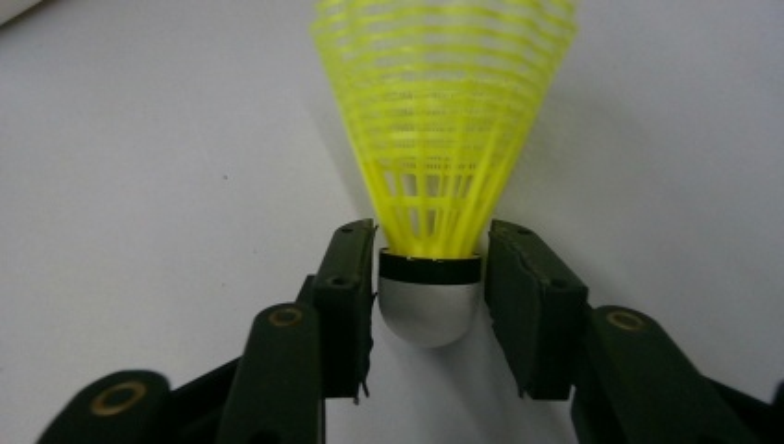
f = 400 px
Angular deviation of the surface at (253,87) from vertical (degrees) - 90°
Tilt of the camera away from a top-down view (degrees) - 19°
